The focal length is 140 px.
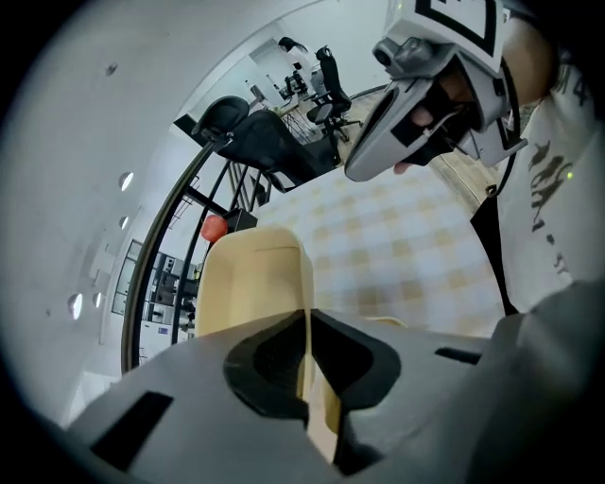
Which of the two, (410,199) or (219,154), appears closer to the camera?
(410,199)

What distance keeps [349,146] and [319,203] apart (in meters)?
1.79

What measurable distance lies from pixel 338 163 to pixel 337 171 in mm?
760

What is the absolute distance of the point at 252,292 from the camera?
0.15m

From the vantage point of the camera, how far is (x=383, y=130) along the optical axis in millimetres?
78

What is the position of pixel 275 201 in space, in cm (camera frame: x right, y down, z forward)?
(-9.5, -12.9, 46.3)

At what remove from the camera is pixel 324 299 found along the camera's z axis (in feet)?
0.81

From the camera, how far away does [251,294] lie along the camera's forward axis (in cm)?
15.2

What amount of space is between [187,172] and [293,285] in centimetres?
103.7

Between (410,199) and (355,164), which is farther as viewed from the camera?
(410,199)

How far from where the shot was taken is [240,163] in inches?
33.20

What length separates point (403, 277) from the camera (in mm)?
196

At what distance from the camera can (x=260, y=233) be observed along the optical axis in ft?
0.47

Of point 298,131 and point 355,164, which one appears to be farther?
point 298,131

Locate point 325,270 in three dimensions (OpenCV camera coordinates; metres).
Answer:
(0.042, 0.059, 0.271)

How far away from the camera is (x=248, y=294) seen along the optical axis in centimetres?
15.3

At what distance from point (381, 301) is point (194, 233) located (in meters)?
0.94

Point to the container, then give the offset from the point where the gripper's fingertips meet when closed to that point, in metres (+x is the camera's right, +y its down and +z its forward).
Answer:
(250,284), offset (-0.070, -0.003, 0.044)
